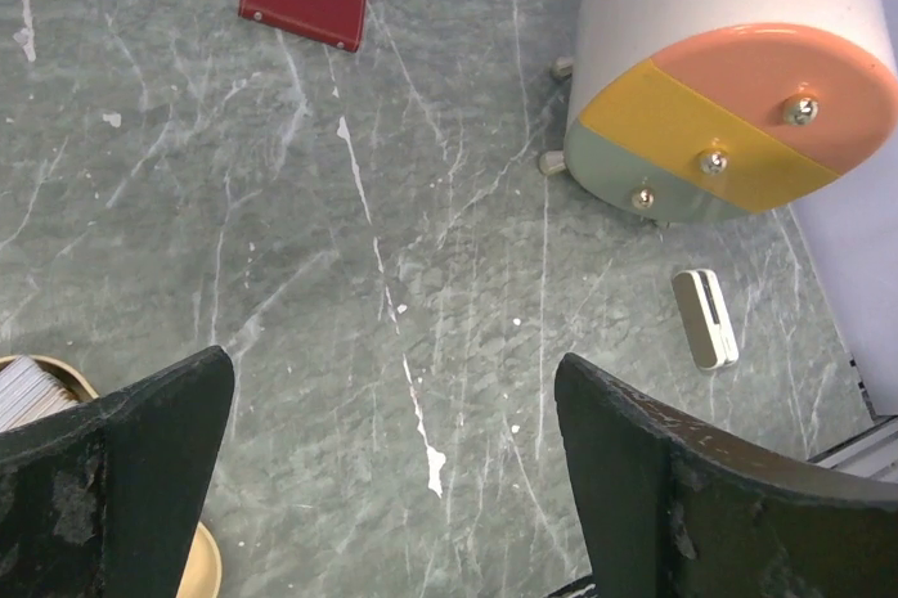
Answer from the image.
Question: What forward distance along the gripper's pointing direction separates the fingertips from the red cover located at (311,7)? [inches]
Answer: 16.4 in.

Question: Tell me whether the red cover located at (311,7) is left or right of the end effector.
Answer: Left.

